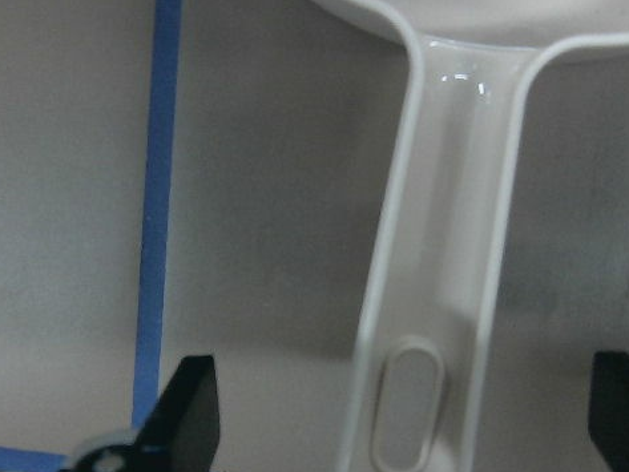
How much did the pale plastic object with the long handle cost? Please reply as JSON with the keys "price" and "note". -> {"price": null, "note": "The photo doesn't show what it cost, so I can't tell."}
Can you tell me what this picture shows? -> It's a close-up of a pale, glossy object with a long handle that has an oval shape near its end, lying on a grey surface with blue lines, with dark gripper fingers at the edges.
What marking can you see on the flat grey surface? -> It has a blue stripe running along the left side, with another bit of blue at the bottom left corner.
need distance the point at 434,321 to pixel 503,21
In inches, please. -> 4.3
